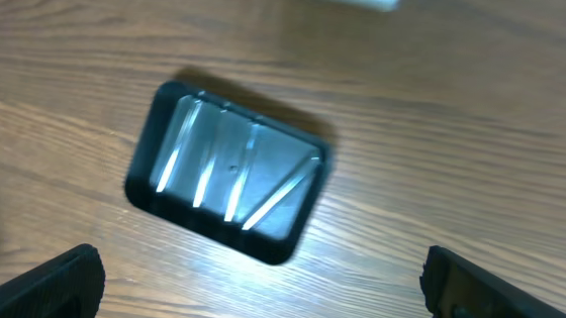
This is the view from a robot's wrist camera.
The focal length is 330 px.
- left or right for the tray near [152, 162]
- left
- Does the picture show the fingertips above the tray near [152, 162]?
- no
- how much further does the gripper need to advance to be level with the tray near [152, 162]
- 233 millimetres
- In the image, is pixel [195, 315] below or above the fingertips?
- below
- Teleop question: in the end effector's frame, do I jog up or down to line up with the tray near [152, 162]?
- down
